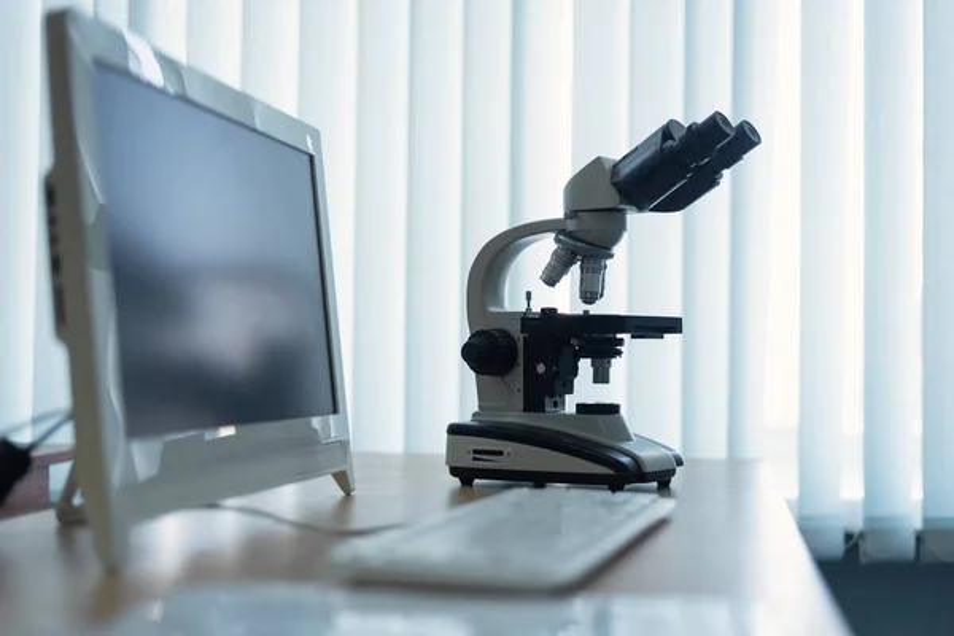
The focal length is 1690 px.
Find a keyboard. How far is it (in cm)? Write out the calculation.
Pixel: (504, 541)
Endpoints: (333, 566), (670, 512)
Size in the image = √((670 - 333)² + (566 - 512)²) = 341 px
True size ≈ 22.4 cm
Distance = focal length · true size / size in the image = 1690 · 22.4 / 341 = 111.0 cm
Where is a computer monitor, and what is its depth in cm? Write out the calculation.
Pixel: (185, 283)
Endpoints: (142, 40), (223, 498)
Size in the image = √((223 - 142)² + (498 - 40)²) = 465 px
True size ≈ 32.3 cm
Distance = focal length · true size / size in the image = 1690 · 32.3 / 465 = 117.4 cm
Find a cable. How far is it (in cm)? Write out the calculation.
Pixel: (301, 523)
Endpoints: (201, 506), (401, 525)
Size in the image = √((401 - 201)² + (525 - 506)²) = 201 px
True size ≈ 14.9 cm
Distance = focal length · true size / size in the image = 1690 · 14.9 / 201 = 125.3 cm
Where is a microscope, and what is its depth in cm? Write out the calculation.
Pixel: (566, 341)
Endpoints: (506, 477), (671, 121)
Size in the image = √((671 - 506)² + (477 - 121)²) = 392 px
True size ≈ 37.6 cm
Distance = focal length · true size / size in the image = 1690 · 37.6 / 392 = 162.1 cm
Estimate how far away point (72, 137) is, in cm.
106.7
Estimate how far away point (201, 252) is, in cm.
121.0
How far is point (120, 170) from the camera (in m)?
1.111
